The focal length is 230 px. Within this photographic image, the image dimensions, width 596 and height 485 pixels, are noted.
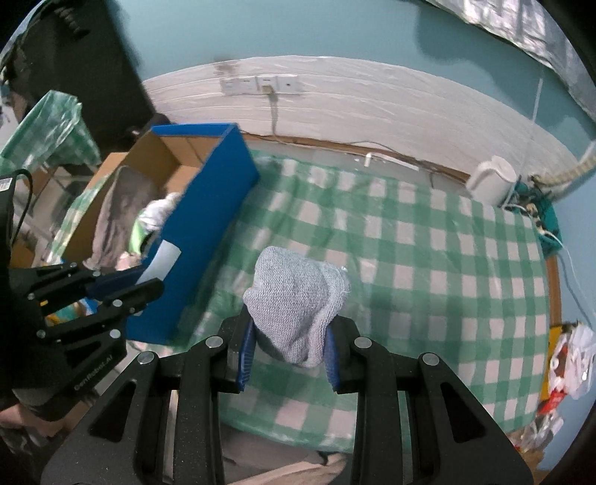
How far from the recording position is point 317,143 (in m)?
0.913

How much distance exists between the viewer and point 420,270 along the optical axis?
0.291 m

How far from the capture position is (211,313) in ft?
0.890

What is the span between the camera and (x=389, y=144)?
798 mm

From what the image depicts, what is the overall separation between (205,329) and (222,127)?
0.272m

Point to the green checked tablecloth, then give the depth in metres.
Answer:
[428,261], 0.294 metres

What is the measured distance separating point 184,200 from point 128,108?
107.7 cm

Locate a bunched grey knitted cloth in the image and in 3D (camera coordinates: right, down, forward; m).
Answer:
(296, 302), at (0.003, 0.025, 0.093)

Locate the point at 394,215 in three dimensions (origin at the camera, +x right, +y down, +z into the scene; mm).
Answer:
(163, -40, 327)

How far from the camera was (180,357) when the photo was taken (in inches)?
2.83

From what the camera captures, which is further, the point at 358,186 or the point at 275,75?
the point at 275,75

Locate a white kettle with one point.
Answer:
(492, 185)

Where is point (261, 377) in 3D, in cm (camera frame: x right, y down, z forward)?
(-3.2, 16.2, 23.9)

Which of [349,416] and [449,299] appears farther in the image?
[449,299]

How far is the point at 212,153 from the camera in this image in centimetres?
25.2

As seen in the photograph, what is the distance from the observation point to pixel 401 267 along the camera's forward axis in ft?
0.974

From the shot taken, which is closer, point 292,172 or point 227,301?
point 227,301

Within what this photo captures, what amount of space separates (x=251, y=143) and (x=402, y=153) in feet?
2.198

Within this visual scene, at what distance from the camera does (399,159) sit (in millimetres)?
829

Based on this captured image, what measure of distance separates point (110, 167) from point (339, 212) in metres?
0.628
